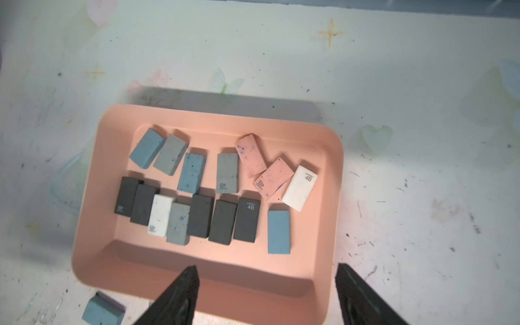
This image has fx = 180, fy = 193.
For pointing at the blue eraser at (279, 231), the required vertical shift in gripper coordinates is down.
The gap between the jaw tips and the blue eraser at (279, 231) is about 11 centimetres.
